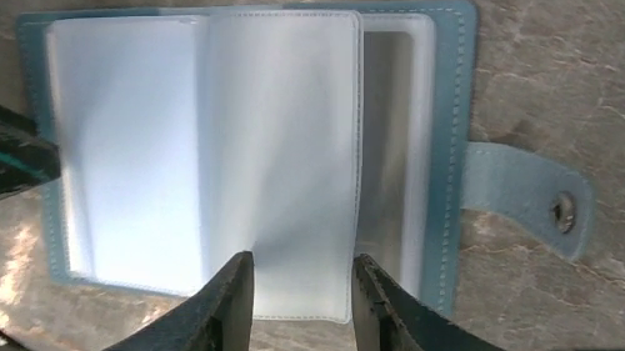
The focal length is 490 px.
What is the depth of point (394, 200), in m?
0.16
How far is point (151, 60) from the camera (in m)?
0.16
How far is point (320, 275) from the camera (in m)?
0.17
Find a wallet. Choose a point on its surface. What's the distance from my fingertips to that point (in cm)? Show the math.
Where the fingertips would meet: at (300, 265), depth: about 14.9 cm
Wallet: at (294, 134), depth: about 15.6 cm
Ahead = object depth - fingertip depth = 15.6 - 14.9 = 0.7 cm
Right of the fingertips: about -0.2 cm
Down from the fingertips: about -4.1 cm
Straight-line distance = sqrt(ahead^2 + right^2 + down^2) = sqrt(0.7^2 + (-0.2)^2 + (-4.1)^2) = 4.2 cm
